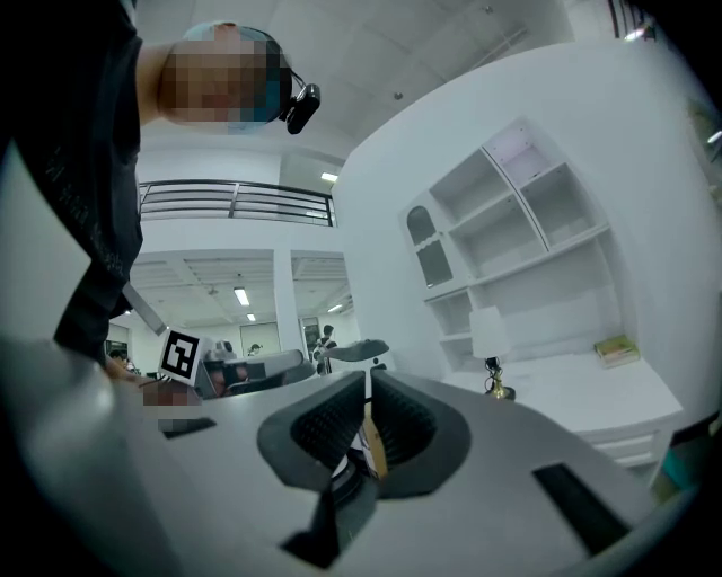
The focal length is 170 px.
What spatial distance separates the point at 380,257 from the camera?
5.863 ft

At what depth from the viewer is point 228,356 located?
196 millimetres

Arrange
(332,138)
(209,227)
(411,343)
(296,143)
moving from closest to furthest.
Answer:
1. (411,343)
2. (209,227)
3. (296,143)
4. (332,138)

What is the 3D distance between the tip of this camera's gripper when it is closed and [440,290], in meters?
0.91

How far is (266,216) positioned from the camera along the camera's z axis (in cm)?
241.5

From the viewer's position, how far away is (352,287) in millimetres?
2341

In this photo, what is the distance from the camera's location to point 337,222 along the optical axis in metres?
2.69

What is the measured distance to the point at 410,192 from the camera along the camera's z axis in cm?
137.3

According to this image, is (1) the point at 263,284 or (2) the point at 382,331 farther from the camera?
(1) the point at 263,284

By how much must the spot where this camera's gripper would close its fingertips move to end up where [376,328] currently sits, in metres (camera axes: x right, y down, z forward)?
(0.149, 0.440, 1.797)

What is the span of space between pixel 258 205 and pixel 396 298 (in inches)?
102.08

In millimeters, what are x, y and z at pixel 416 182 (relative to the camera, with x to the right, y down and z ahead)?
(456, -892, 1298)

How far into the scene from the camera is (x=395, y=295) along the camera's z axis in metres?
1.62

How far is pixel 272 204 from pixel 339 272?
189.9 cm

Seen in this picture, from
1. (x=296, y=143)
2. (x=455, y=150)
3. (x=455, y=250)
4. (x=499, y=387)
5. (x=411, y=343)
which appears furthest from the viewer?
(x=296, y=143)

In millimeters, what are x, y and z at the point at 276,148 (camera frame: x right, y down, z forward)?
(-1933, -3064, 2931)

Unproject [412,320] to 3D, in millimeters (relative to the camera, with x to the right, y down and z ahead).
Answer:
(425, 309, 1442)

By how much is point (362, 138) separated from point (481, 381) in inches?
211.96

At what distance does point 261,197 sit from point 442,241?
9.632ft

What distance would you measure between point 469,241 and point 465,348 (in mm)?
706

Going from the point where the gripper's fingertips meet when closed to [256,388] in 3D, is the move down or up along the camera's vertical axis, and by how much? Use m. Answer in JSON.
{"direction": "down", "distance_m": 0.078}

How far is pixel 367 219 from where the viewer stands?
197.2 centimetres

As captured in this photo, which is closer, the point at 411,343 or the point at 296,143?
the point at 411,343

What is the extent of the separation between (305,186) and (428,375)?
486.0cm

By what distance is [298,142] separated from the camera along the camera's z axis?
3.00m

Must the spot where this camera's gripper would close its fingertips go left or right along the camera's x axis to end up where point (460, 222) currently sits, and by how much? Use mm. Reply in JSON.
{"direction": "right", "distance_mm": 516}

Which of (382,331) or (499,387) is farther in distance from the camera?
(382,331)
